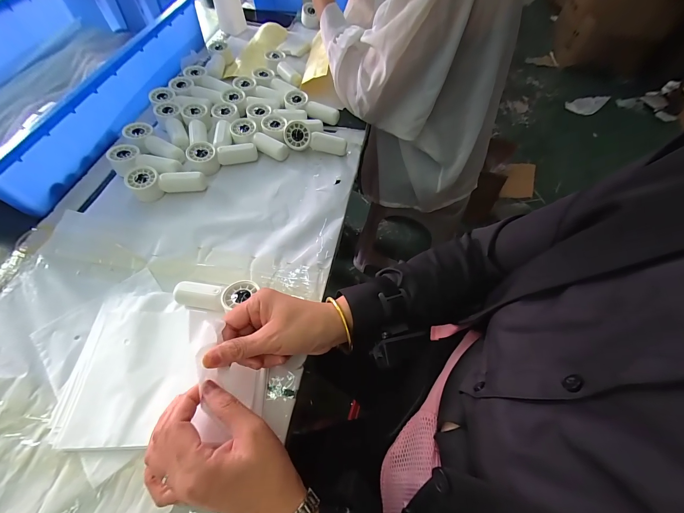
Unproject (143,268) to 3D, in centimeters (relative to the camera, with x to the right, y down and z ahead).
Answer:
(-27.3, 1.6, 40.3)

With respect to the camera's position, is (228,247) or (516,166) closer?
(228,247)

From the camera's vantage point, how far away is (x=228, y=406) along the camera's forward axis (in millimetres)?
262

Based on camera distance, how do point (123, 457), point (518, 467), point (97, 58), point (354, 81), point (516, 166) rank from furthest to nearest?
point (516, 166)
point (97, 58)
point (354, 81)
point (123, 457)
point (518, 467)

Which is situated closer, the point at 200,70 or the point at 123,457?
the point at 123,457

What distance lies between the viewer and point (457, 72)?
519 millimetres

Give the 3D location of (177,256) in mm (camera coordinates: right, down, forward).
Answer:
(-234, 0, 415)

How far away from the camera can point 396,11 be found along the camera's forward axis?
435mm

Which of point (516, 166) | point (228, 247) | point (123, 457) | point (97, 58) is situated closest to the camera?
point (123, 457)

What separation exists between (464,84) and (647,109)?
213.8 centimetres

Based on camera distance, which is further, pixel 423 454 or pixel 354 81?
pixel 354 81

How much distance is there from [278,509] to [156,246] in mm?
359

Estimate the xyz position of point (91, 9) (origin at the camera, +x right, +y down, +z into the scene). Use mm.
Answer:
(-646, -637, 755)

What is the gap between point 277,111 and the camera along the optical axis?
0.552 m

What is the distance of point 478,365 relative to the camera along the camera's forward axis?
0.262m

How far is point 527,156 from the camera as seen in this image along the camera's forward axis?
1.604 metres

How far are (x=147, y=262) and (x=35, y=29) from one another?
2.541 feet

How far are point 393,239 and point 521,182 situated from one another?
569 millimetres

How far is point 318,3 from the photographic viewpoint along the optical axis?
588 mm

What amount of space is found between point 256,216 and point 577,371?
414mm

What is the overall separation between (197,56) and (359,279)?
89.5 centimetres

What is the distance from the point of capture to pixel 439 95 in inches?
21.38

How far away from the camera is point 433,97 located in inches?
21.14
